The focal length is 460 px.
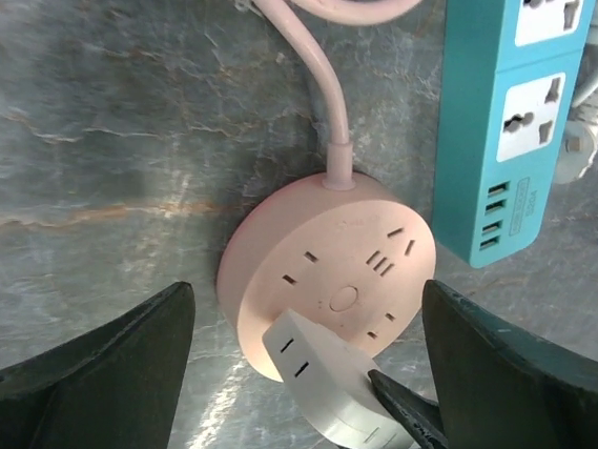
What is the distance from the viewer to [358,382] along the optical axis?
16.2 centimetres

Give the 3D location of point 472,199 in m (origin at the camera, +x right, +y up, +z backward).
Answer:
(0.081, 0.012, -0.209)

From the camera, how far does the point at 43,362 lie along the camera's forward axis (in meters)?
0.085

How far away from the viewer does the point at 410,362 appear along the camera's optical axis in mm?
306

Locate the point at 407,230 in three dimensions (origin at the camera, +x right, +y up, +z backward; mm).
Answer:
(47, -3, -196)

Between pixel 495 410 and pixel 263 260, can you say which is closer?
pixel 495 410

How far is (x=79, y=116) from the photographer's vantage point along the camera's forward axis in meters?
0.149

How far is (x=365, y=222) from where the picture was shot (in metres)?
0.185

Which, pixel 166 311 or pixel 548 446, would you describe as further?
pixel 166 311

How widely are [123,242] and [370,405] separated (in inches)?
4.30

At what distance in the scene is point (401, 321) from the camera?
228mm

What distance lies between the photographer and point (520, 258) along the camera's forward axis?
0.302 metres

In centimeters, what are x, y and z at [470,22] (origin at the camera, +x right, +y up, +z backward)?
(6.7, 7.9, -17.7)

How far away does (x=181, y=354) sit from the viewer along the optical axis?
0.132m

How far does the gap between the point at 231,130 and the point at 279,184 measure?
0.107 ft

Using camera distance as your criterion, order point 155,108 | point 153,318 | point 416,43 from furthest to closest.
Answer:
point 416,43 → point 155,108 → point 153,318

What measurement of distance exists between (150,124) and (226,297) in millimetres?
75

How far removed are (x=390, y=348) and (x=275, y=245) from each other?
0.497 ft

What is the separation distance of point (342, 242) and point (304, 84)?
0.064 m

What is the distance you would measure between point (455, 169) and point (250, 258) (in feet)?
0.349

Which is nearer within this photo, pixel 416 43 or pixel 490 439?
pixel 490 439

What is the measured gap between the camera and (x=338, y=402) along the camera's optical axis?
14.5cm

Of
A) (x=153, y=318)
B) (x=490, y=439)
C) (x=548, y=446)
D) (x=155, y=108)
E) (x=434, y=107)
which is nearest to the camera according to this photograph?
(x=548, y=446)
